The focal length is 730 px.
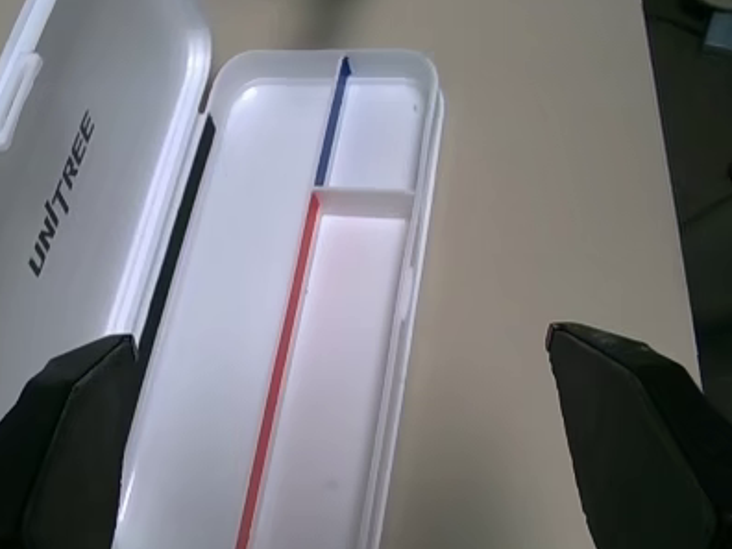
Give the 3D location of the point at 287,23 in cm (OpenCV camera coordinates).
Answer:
(-3.4, -10.6, 31.4)

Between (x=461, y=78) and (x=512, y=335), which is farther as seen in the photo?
(x=461, y=78)

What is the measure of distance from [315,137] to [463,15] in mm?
81

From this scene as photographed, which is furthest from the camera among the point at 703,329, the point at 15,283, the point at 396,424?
the point at 703,329

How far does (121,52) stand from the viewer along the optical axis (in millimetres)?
228

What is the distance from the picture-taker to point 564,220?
255 mm

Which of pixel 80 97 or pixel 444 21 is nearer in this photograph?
pixel 80 97

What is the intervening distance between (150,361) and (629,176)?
174 mm

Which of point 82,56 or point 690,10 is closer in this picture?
point 82,56

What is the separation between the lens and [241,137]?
0.918 ft

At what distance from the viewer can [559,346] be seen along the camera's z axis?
120mm

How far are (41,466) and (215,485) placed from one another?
145 mm

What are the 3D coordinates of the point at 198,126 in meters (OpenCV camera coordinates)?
(-0.063, -0.056, 0.273)

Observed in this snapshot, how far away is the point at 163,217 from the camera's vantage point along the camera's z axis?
253mm

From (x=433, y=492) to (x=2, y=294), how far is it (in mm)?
133

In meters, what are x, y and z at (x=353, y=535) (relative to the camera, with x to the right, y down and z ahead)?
(-0.004, 0.076, 0.210)

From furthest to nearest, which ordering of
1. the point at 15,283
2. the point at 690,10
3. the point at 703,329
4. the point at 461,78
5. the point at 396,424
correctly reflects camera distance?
the point at 690,10
the point at 703,329
the point at 461,78
the point at 396,424
the point at 15,283

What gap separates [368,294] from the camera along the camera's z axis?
0.246m

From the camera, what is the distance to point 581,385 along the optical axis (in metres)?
0.113

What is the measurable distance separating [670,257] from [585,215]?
3.0 centimetres

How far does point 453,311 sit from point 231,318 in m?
0.074

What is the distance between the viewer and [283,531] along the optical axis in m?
0.211

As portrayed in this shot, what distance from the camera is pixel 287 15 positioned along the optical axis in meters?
0.315
